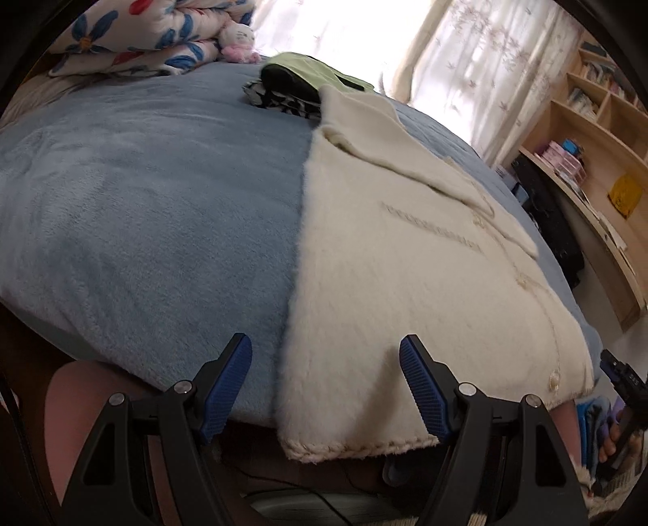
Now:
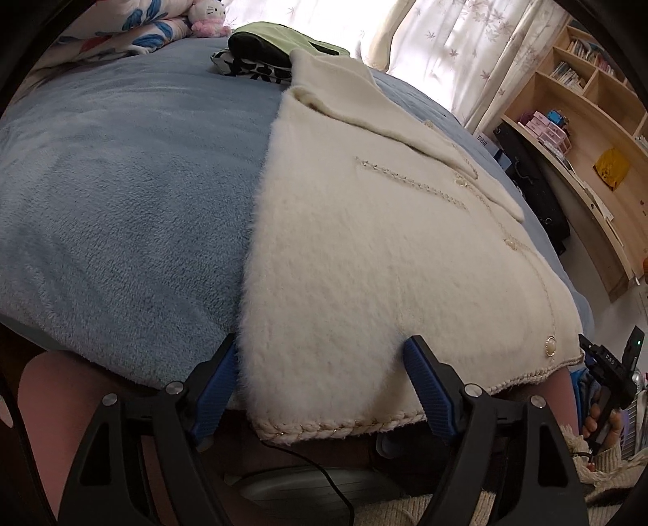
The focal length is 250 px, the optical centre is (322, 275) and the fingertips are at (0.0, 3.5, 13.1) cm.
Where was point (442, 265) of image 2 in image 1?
[457, 308]
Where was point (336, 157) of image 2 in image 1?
[365, 201]
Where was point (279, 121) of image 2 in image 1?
[311, 163]
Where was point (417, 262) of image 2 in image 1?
[435, 306]
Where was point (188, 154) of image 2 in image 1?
[231, 193]
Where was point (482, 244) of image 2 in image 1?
[494, 283]
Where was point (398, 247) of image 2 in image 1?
[418, 292]
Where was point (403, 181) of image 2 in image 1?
[423, 225]
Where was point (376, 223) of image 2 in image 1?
[400, 269]
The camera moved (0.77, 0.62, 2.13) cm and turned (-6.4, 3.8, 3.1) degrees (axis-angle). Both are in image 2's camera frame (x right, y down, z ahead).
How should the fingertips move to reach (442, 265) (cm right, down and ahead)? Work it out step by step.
In image 1: (457, 308)
Lens distortion: too large to triangulate
Depth by eye ≈ 15.0 cm
Right of the camera ≈ 7.8 cm
Down from the camera ≈ -0.6 cm
From the fingertips = (right, down, depth) − fingertips = (7.8, -0.6, 15.0) − (0.0, 3.5, 13.1) = (7.8, -4.1, 1.9) cm
Between the fingers? no
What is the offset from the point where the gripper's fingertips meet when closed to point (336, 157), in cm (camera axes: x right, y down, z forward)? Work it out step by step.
In image 1: (365, 201)
Lens distortion: too large to triangulate
Depth by eye ≈ 19.7 cm
Right of the camera ≈ 1.2 cm
Down from the camera ≈ -10.1 cm
From the fingertips = (right, down, depth) − fingertips = (1.2, -10.1, 19.7) − (0.0, 3.5, 13.1) = (1.2, -13.6, 6.6) cm
Between the fingers? no
